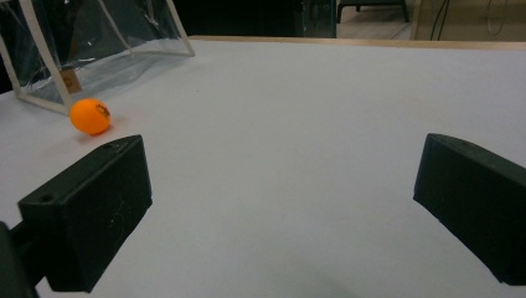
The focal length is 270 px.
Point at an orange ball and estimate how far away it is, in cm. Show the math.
Pixel: (89, 117)
Opposite edges: (89, 98), (89, 133)
Size in pixels = 133 - 98 = 35 px
True size ≈ 3.9 cm
Distance = focal length × true size / size in pixels = 270 × 3.9 / 35 = 30.1 cm
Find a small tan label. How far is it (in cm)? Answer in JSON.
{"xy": [68, 73], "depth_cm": 36.3}
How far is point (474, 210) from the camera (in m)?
0.070
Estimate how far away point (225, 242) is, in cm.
16.4
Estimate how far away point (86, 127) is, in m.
0.296
